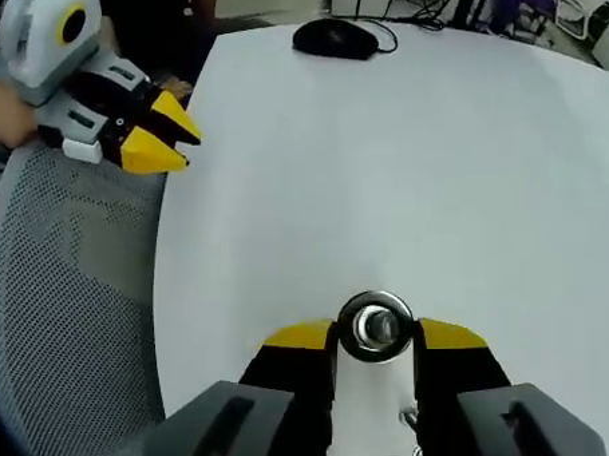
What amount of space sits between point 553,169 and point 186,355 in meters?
0.420

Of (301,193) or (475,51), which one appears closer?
(301,193)

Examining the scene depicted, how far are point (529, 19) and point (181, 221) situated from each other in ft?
8.254

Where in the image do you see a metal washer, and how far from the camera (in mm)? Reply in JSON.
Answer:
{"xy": [375, 326], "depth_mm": 126}

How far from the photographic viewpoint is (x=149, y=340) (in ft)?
0.750

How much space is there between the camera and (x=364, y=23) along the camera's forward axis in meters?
0.344

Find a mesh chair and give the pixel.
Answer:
(67,280)

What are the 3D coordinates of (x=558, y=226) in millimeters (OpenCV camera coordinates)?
(256, 7, 204)

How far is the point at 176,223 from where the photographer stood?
0.250 m

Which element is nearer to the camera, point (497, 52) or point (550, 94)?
point (550, 94)

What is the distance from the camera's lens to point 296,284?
0.219 meters

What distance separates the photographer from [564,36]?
4.769ft

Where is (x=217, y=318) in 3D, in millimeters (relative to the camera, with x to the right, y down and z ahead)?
(-73, 74, 216)

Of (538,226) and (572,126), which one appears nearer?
(538,226)

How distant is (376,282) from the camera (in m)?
0.213

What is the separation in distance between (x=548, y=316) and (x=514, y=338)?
0.146 feet

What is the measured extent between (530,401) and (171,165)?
212 mm

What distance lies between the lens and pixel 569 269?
18.7cm

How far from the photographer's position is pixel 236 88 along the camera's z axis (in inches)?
12.15
